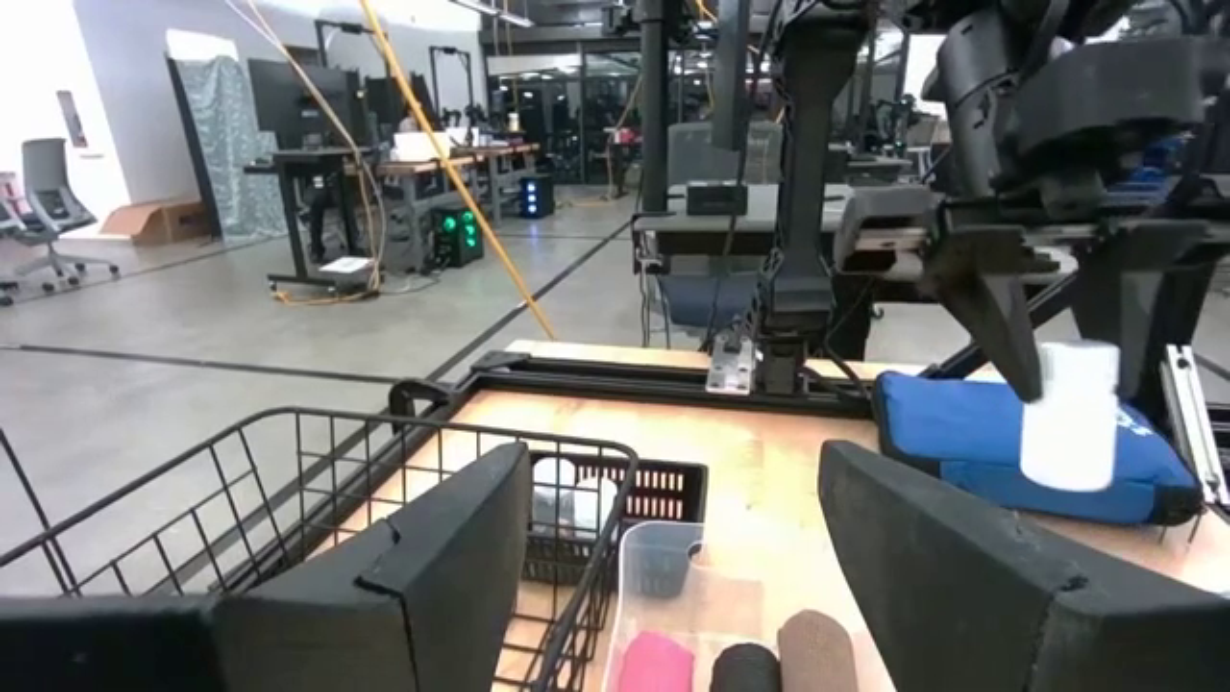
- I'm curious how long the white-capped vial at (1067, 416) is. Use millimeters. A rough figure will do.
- approximately 62 millimetres
